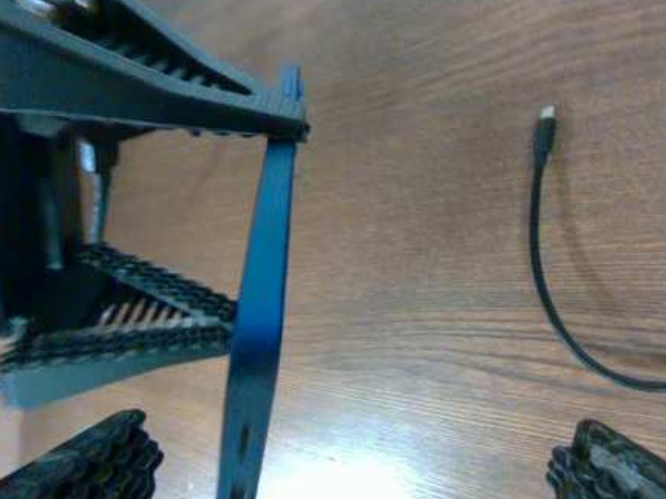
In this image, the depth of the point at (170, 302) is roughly 0.188 metres.
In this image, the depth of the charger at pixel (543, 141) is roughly 0.254 metres.
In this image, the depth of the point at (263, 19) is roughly 0.444 metres.
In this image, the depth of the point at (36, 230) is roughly 0.177 metres.
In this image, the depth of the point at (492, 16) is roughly 0.288 metres.
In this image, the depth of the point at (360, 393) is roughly 0.330 metres.
